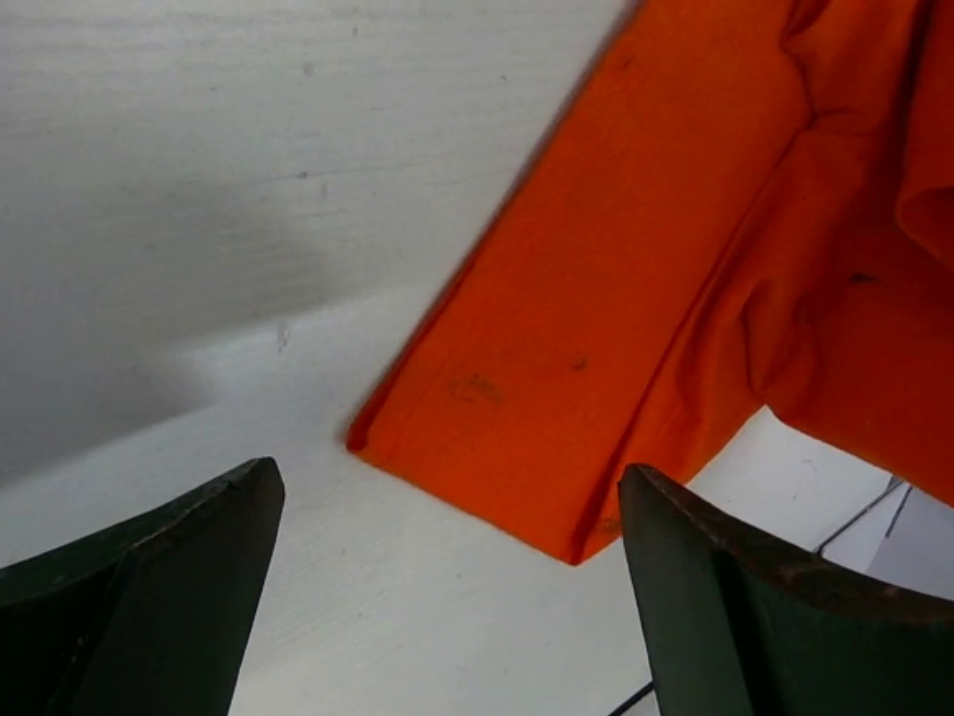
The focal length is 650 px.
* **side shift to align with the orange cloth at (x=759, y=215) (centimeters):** 12.7 right
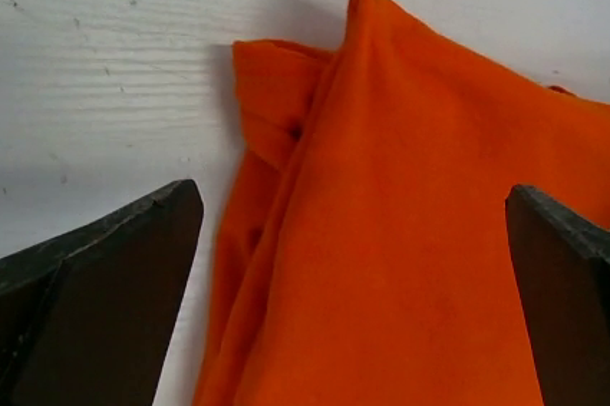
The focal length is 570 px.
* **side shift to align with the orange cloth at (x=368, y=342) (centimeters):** 0.4 right
